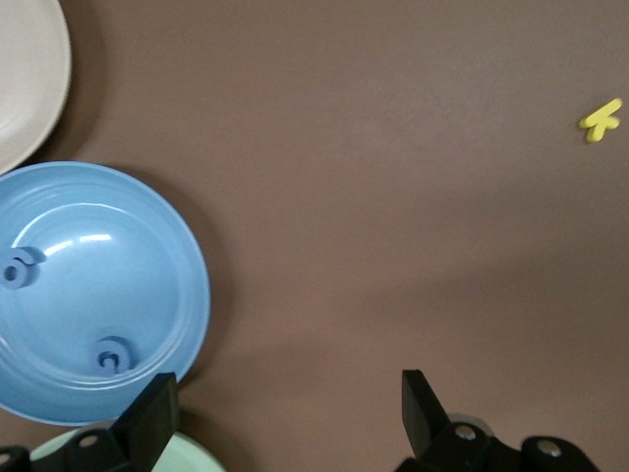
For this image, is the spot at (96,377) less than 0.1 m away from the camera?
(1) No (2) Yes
1
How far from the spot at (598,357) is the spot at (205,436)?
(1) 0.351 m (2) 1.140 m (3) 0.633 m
1
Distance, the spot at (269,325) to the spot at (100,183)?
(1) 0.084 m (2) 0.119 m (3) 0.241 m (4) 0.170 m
4
